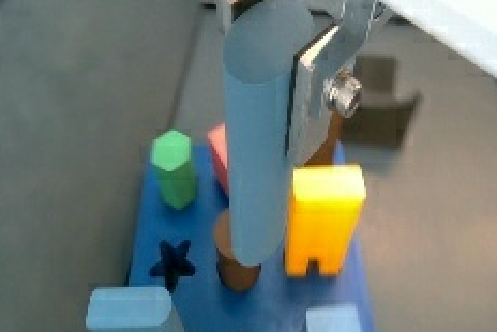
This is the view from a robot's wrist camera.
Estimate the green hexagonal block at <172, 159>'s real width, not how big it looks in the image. ~36 mm
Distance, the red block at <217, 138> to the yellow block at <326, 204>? ~135 mm
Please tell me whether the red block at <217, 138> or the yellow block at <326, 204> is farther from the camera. the red block
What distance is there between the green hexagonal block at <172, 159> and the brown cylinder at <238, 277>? ~107 mm
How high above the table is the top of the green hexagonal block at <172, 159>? ~100 mm
